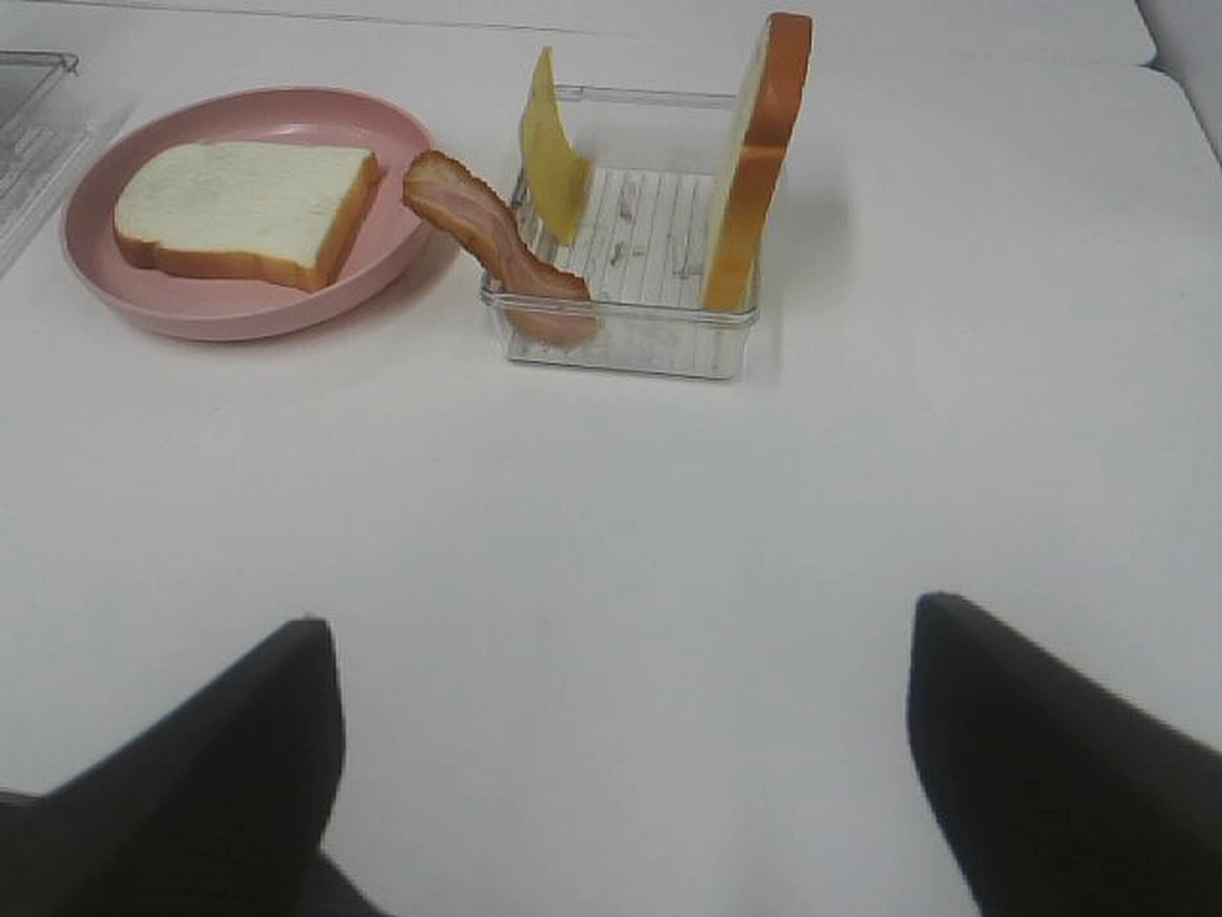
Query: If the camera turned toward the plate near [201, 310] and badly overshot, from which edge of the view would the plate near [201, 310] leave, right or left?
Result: Right.
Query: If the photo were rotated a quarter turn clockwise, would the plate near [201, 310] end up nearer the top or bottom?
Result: Top.
